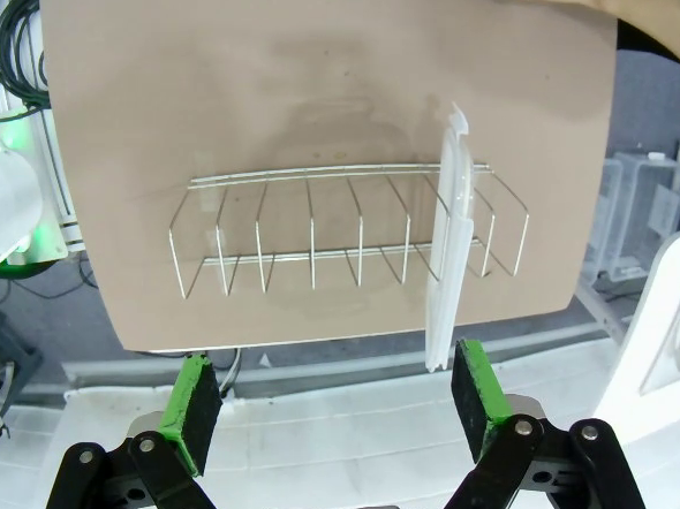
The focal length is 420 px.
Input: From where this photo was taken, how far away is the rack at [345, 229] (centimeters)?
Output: Depth: 42.9 cm.
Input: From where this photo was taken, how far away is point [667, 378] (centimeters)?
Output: Depth: 68.3 cm.
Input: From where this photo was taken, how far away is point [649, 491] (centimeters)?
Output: Depth: 107.2 cm.
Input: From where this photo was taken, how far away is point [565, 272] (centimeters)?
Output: Depth: 48.6 cm.
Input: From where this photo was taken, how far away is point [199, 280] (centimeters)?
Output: Depth: 44.3 cm.
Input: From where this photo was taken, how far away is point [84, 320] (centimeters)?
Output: Depth: 156.9 cm.
